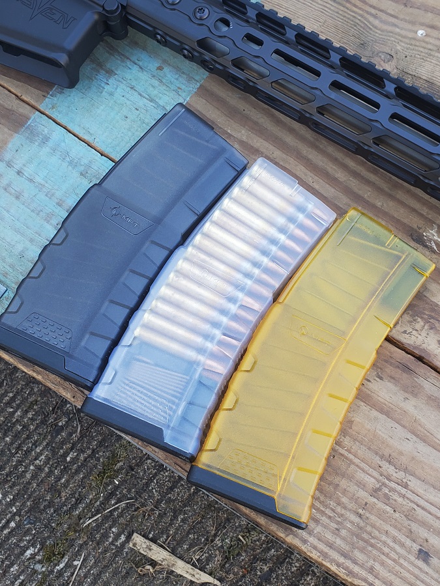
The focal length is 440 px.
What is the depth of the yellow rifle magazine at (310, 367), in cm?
26.4
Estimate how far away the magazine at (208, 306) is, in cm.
27.1
